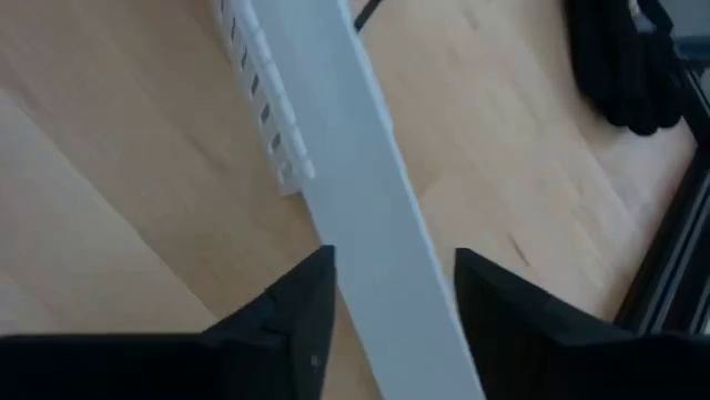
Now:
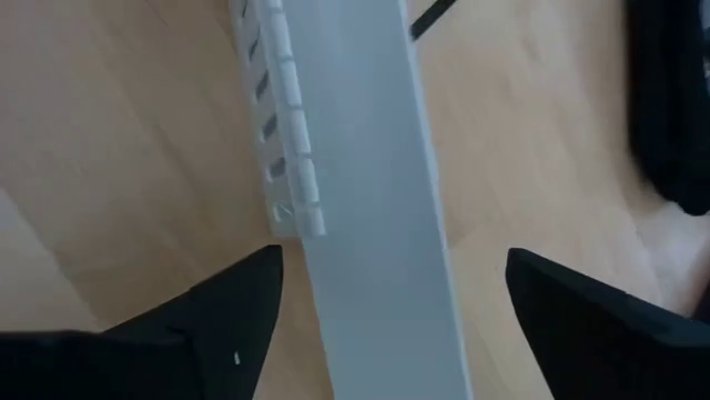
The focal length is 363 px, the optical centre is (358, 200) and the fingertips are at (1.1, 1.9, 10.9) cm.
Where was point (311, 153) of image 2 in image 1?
[296, 122]
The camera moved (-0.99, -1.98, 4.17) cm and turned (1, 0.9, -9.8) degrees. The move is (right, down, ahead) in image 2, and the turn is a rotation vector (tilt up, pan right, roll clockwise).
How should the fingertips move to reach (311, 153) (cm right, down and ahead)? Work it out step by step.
Match in image 1: (296, 122)
Lens distortion: small
With the camera's turn undone = (296, 122) rotated by (-1, -0.9, 9.8) degrees = (304, 119)
Shift in y = 119 − 153 = -34 px
Pixels from centre = 119 − 200 = -81 px
Depth = (focal length × move down − pixels from centre × move ahead) / shift = (363 × (-1.98) − (-81) × 4.17) / (-34) = (-718.74 − (-337.77)) / (-34) = -380.97 / (-34) = 11.2 cm
Right of the camera = (x − centre x) × depth / focal length = (311 − 358) × 11.2 / 363 = -1.5 cm
Down from the camera = (y − centre y) × depth / focal length = (153 − 200) × 11.2 / 363 = -1.5 cm
Offset = (right, down, depth) − fingertips = (-1.5, -1.5, 11.2) − (1.1, 1.9, 10.9) = (-2.6, -3.4, 0.3) cm
Would the fingertips close on that exact spot? no
